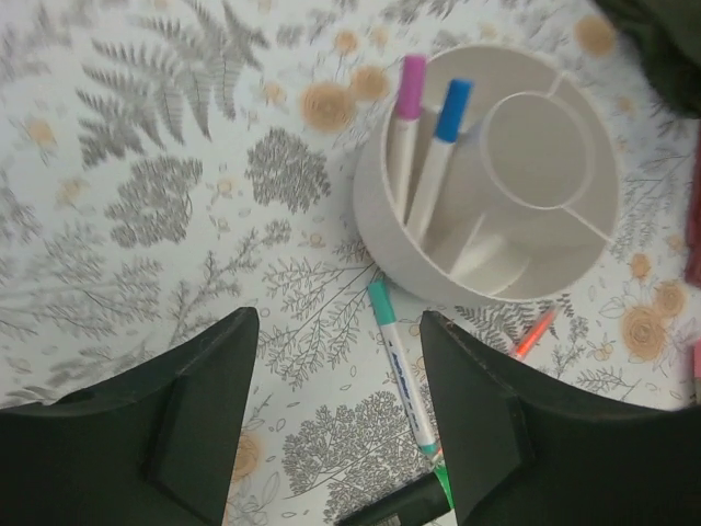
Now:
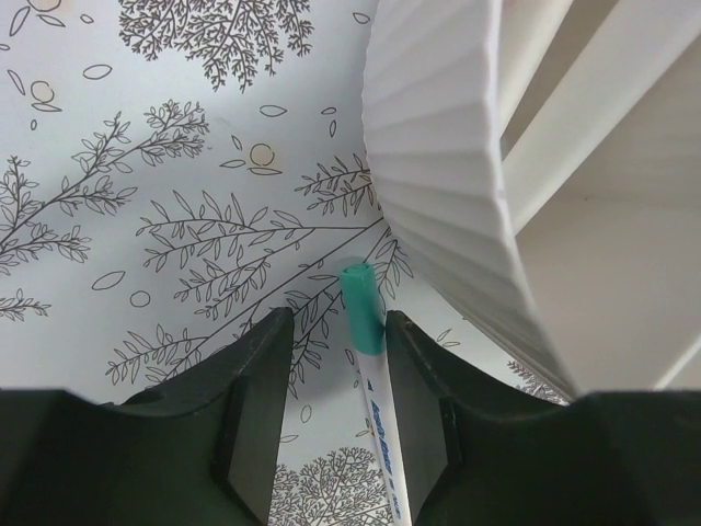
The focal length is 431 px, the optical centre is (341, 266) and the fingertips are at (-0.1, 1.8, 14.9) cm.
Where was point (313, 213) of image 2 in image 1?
[342, 262]
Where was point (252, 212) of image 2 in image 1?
[314, 264]
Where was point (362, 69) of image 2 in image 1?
[352, 200]
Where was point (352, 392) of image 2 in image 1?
[376, 356]
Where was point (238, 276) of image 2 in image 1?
[310, 296]
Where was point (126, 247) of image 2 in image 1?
[258, 287]
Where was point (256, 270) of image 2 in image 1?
[319, 292]
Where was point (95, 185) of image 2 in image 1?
[244, 260]
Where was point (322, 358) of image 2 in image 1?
[357, 337]
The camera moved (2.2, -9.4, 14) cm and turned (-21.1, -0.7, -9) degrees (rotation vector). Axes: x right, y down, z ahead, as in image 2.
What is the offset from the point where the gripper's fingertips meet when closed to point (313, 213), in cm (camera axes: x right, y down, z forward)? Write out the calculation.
In image 1: (342, 262)
Lens distortion: small
With the camera's turn undone = (342, 262) rotated by (21.1, 0.7, 9) degrees = (361, 96)
Disparity in y = 96 - 213 = -117 px
Pixels from centre = 96 - 266 = -170 px
Depth = (focal length * move down - pixels from centre * move ahead) / disparity = (431 * (-9.4) - (-170) * 14) / (-117) = (-4051.4 - (-2380)) / (-117) = -1671.4 / (-117) = 14.3 cm
Right of the camera = (x - centre x) * depth / focal length = (313 - 341) * 14.3 / 431 = -0.9 cm
Down from the camera = (y - centre y) * depth / focal length = (213 - 266) * 14.3 / 431 = -1.8 cm
From the fingertips = (right, down, depth) - fingertips = (-0.9, -1.8, 14.3) - (-0.1, 1.8, 14.9) = (-0.8, -3.6, -0.6) cm
Would the fingertips close on that exact spot? no
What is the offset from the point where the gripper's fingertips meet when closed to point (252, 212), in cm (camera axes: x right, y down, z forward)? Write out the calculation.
In image 1: (314, 264)
Lens distortion: small
With the camera's turn undone = (314, 264) rotated by (21.1, 0.7, 9) degrees = (331, 94)
Disparity in y = 94 - 212 = -118 px
Pixels from centre = 94 - 266 = -172 px
Depth = (focal length * move down - pixels from centre * move ahead) / disparity = (431 * (-9.4) - (-172) * 14) / (-118) = (-4051.4 - (-2408)) / (-118) = -1643.4 / (-118) = 13.9 cm
Right of the camera = (x - centre x) * depth / focal length = (252 - 341) * 13.9 / 431 = -2.9 cm
Down from the camera = (y - centre y) * depth / focal length = (212 - 266) * 13.9 / 431 = -1.7 cm
From the fingertips = (right, down, depth) - fingertips = (-2.9, -1.7, 13.9) - (-0.1, 1.8, 14.9) = (-2.8, -3.5, -1.0) cm
Would the fingertips close on that exact spot? no
